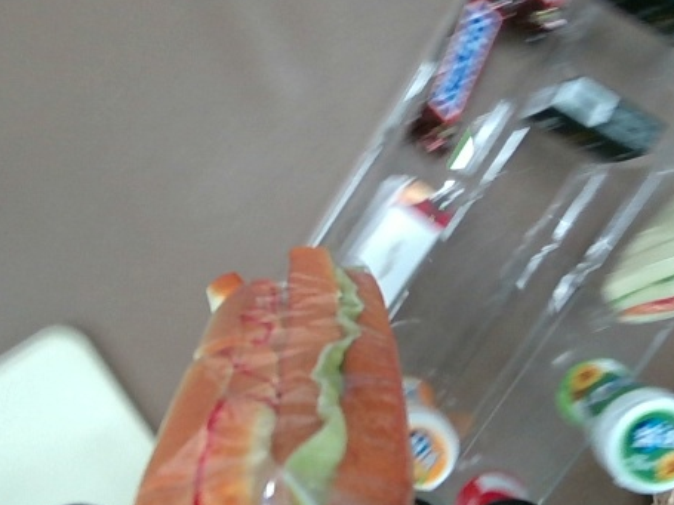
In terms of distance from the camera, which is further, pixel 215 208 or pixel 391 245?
pixel 215 208

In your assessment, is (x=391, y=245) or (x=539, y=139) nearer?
(x=391, y=245)

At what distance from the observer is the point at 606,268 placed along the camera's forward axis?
1.716 feet

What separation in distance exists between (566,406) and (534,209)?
0.668ft

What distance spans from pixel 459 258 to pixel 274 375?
0.442m

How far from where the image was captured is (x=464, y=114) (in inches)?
20.12

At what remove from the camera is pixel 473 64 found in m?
0.471

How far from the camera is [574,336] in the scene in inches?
20.91

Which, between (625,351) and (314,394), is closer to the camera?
(314,394)

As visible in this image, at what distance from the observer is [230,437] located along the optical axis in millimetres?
90

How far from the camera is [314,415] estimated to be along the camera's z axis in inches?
3.70

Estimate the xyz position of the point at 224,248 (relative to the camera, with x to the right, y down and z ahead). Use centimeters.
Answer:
(-10.5, -0.4, 53.5)

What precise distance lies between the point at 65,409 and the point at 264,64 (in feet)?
1.246

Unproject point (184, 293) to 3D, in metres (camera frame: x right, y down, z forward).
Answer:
(-0.144, 0.039, 0.541)

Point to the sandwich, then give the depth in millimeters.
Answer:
(289,427), 91 millimeters

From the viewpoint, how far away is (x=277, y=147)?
52.4 cm

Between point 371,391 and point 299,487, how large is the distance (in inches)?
0.98

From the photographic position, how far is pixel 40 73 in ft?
1.715
